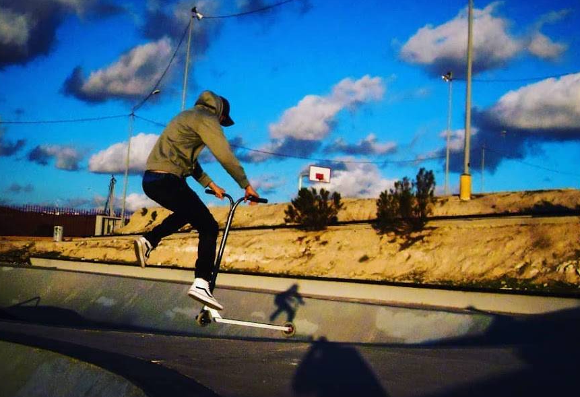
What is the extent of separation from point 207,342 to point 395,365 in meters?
2.31

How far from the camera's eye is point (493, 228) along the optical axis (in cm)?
1995

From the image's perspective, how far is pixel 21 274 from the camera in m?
12.5

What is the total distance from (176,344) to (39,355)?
1817 mm

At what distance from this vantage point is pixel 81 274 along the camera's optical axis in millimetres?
12134

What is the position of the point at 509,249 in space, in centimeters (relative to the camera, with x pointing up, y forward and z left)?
(-170, 1817, -730)

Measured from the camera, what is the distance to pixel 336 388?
343 centimetres

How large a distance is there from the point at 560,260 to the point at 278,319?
37.4ft

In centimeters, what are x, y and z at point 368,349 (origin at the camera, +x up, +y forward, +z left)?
(-127, 464, -66)

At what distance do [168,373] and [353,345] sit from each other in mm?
1877

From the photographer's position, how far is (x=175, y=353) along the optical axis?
4.91 meters

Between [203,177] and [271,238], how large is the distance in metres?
21.4

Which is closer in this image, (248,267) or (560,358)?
(560,358)

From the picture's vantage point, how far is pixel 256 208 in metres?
40.3

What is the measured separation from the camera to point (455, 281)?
59.7ft

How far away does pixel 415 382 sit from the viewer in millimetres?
3476

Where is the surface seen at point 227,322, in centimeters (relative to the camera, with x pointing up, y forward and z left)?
(-135, 603, 68)

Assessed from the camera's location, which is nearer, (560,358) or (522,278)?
(560,358)

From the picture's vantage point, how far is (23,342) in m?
4.10

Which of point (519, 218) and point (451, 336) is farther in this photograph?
point (519, 218)

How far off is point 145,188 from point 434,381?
357 centimetres

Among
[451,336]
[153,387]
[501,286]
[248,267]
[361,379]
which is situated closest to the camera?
[153,387]

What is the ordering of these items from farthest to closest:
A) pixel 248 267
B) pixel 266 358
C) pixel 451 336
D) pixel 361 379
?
pixel 248 267 → pixel 451 336 → pixel 266 358 → pixel 361 379
